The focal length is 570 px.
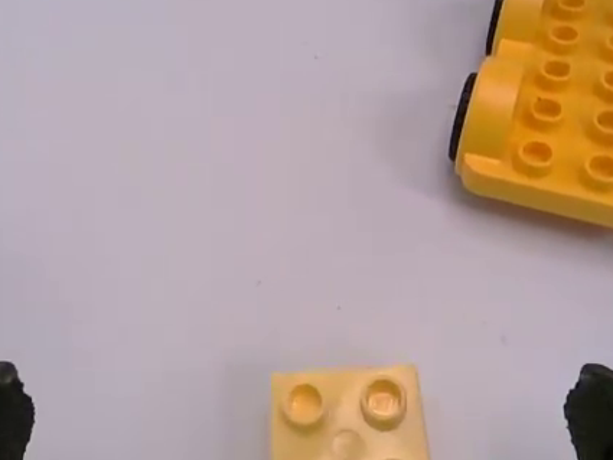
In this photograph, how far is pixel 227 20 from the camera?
0.729ft

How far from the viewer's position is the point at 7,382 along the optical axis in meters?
0.09

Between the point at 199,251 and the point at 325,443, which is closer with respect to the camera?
the point at 325,443

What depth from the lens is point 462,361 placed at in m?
0.14

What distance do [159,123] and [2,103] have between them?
0.225 feet

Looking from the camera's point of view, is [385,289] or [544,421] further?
[385,289]

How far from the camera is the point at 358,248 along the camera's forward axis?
16.2cm

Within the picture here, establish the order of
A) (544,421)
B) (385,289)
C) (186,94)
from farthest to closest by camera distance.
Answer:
(186,94)
(385,289)
(544,421)

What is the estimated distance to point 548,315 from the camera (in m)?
0.15

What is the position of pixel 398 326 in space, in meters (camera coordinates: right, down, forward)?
(0.024, 0.025, 0.149)

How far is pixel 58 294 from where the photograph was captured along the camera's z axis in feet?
0.54

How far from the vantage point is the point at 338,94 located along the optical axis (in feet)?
0.64

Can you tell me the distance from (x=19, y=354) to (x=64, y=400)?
0.82 inches

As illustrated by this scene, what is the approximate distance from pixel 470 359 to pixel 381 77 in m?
0.10

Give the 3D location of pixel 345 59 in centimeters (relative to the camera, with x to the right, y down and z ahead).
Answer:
(1.4, -6.3, 20.4)

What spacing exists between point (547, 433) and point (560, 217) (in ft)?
0.20

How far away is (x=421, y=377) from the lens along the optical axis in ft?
0.47

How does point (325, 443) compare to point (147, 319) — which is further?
point (147, 319)

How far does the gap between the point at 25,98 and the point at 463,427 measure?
0.19m

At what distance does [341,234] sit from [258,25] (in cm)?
10.3

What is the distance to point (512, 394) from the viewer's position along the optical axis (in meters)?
0.14

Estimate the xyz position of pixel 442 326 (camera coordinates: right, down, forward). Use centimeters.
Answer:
(3.5, 2.5, 14.8)

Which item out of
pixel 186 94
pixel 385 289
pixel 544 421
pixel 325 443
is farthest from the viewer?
pixel 186 94
